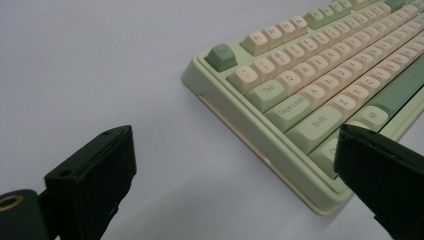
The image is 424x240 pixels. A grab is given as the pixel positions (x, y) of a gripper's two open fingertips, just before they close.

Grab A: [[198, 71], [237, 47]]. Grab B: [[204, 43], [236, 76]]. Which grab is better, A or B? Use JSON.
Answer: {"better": "A", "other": "blocked"}

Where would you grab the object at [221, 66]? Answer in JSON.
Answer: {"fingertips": [[201, 69], [240, 52]]}

